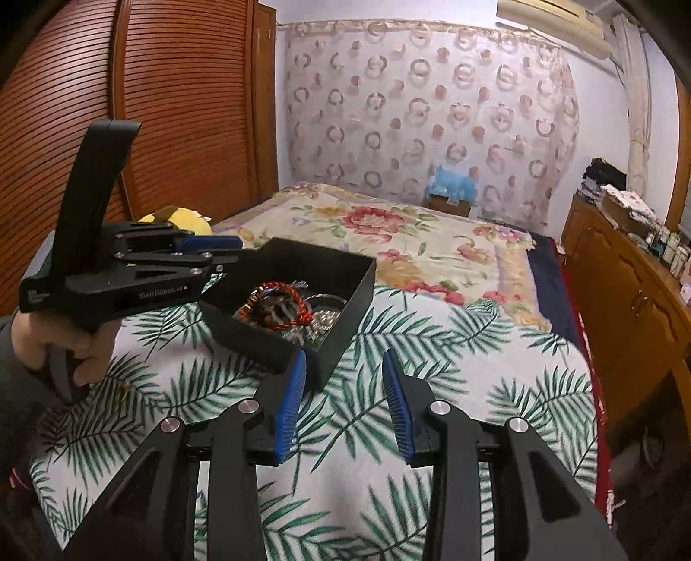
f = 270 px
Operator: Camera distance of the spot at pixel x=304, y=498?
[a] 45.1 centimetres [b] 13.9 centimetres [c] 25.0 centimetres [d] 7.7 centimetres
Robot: b
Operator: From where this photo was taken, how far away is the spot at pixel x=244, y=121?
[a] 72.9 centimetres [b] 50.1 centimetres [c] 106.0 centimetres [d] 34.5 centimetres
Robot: c
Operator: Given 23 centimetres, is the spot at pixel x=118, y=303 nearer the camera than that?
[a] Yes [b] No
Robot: a
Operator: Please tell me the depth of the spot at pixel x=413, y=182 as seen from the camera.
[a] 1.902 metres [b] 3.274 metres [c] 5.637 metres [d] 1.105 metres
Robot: a
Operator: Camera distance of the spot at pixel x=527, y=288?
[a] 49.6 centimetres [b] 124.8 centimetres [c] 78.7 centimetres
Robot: c
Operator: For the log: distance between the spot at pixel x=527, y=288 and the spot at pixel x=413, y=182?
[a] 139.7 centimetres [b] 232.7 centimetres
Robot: a
